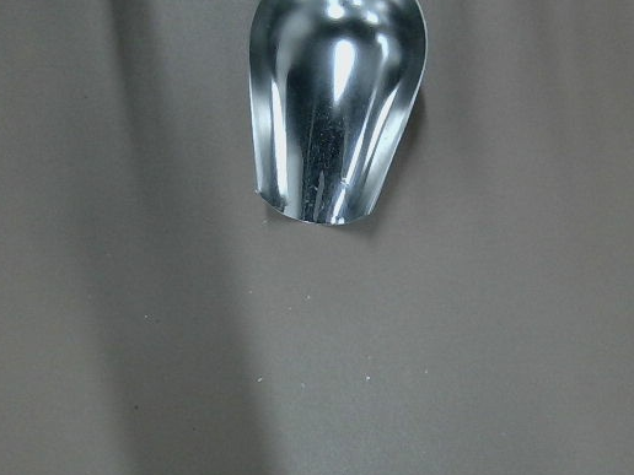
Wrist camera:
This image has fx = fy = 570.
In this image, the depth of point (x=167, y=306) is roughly 35.4 cm.
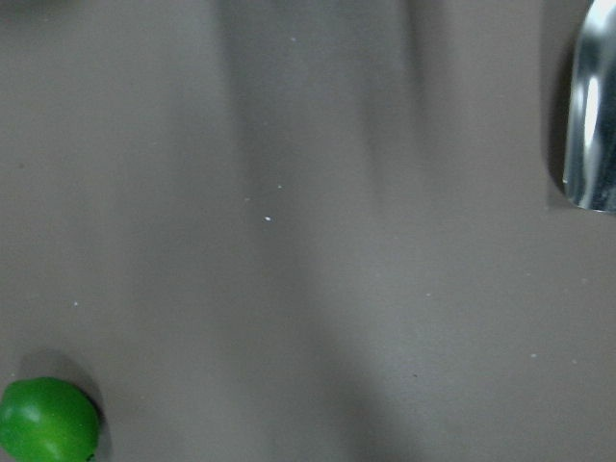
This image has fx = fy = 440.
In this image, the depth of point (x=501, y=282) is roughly 29.6 cm.
